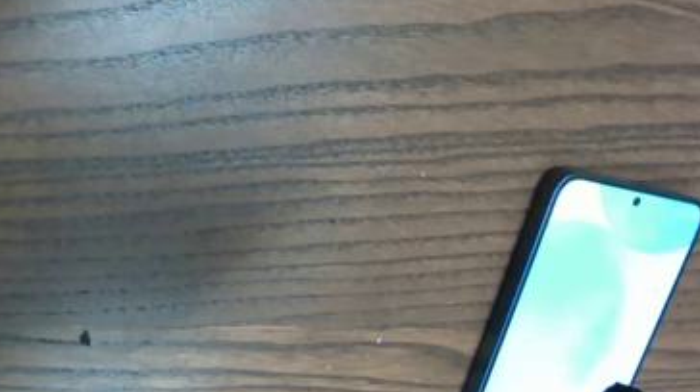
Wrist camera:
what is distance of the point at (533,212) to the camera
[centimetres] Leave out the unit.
22.6
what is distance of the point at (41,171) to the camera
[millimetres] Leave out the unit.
148
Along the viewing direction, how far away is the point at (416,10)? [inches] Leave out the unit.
7.3
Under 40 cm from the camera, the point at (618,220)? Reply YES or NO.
YES.
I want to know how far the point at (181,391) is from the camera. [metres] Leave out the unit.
0.186
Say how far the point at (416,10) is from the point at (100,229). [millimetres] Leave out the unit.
108
